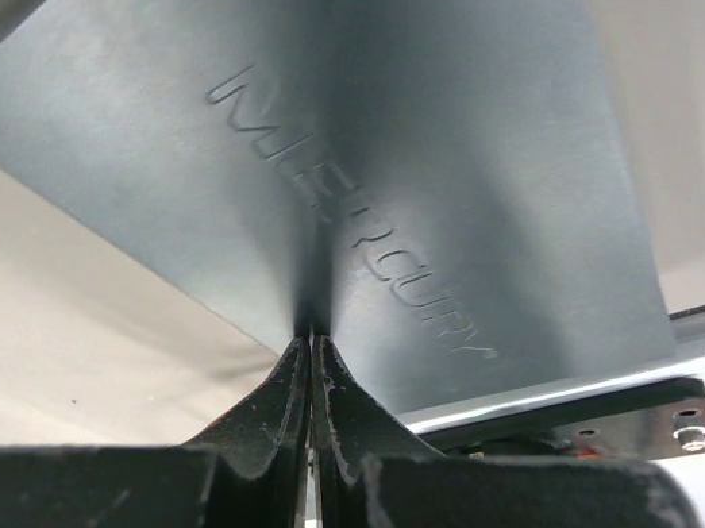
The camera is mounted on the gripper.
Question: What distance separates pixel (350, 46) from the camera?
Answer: about 7.9 centimeters

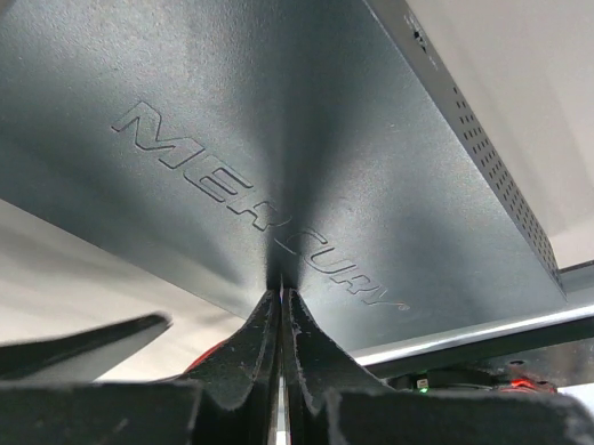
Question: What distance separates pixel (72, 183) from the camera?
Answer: about 10.6 centimeters

